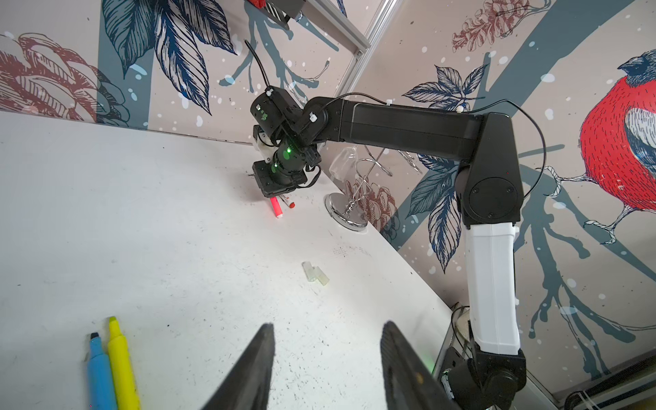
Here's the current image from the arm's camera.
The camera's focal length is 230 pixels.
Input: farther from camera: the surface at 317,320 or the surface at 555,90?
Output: the surface at 555,90
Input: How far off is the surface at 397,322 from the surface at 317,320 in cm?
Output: 19.9 cm
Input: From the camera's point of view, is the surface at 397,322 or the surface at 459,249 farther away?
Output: the surface at 459,249
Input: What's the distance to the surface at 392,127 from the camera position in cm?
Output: 32.0 cm
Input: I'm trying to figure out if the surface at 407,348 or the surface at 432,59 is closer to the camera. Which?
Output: the surface at 407,348
